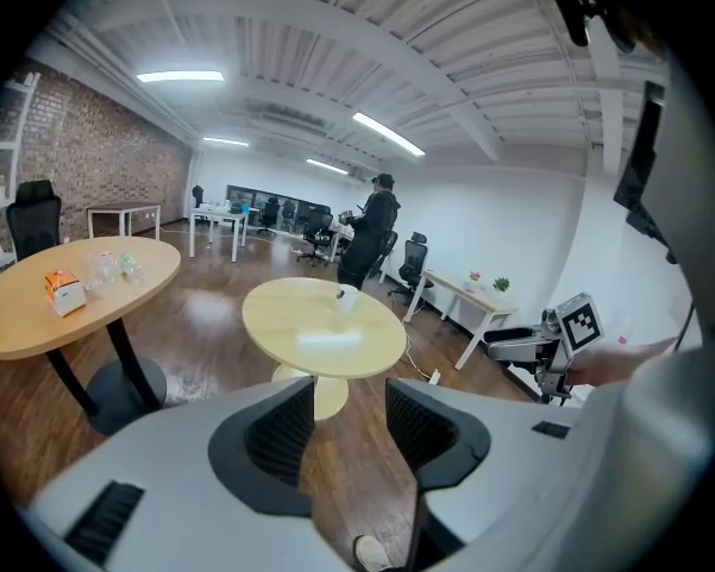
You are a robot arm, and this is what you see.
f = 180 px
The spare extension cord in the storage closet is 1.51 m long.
In this picture, how far from the camera is the point at <194, 218>? Roughly is fine. Spell it out. Answer: Seven feet.
Range to the spot @ <346, 299>? Roughly is fine. Spell it out. Answer: Two feet.
Check whether the distance from the camera to the point at <256, 270> exceeds 4.4 feet. Answer: Yes.
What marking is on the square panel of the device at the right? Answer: It has a black-and-white blocky square pattern, like a tracking marker.
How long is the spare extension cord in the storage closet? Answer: 1.51 m
Which has the larger depth value, the point at <199, 188> or the point at <274, 300>? Answer: The point at <199, 188>.
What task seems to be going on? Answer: Using grippers near tables, perhaps to handle objects
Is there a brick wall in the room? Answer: Yes, on the left.
